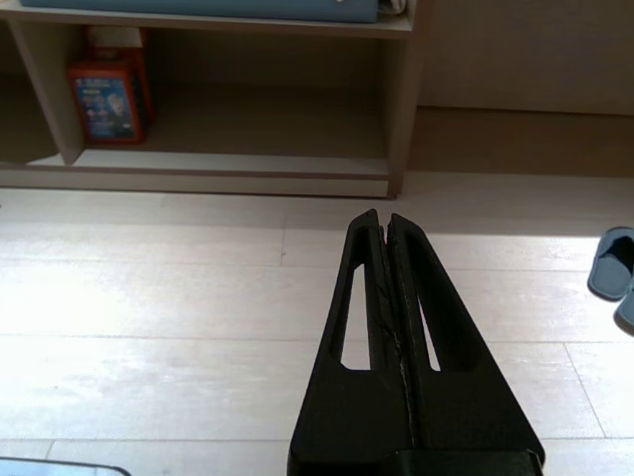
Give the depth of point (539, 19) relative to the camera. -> approx. 140 cm
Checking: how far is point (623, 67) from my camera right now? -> approx. 149 cm
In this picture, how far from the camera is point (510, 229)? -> approx. 115 cm
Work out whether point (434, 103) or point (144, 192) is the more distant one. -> point (434, 103)
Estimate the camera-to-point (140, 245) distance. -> approx. 108 cm
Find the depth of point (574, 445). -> approx. 74 cm
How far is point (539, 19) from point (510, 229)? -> approx. 74 cm
